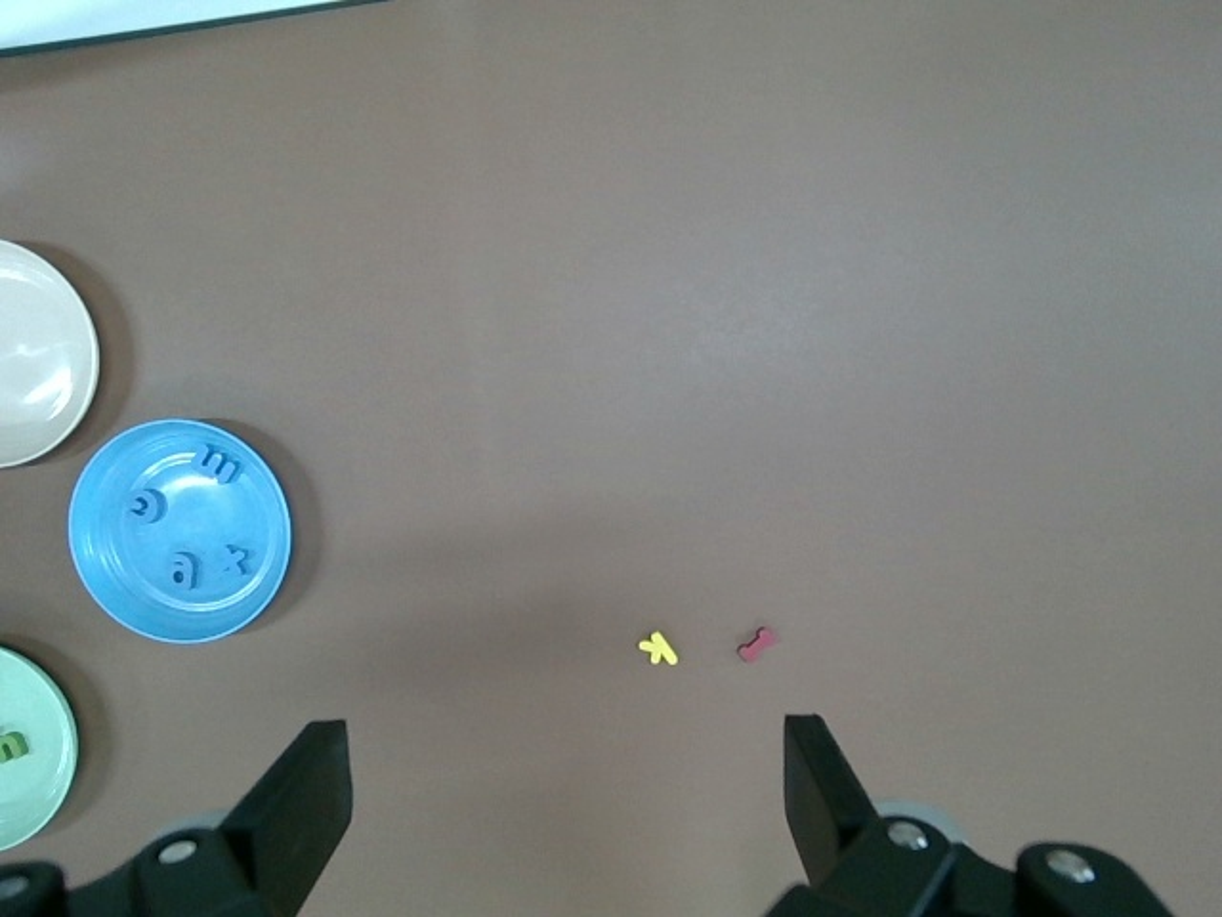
Edge to edge, how wide is the blue plate at column 180, row 533? (in meters) 0.194 metres
What's the range from the camera to the blue plate at column 180, row 533? (in meters) 0.659 metres
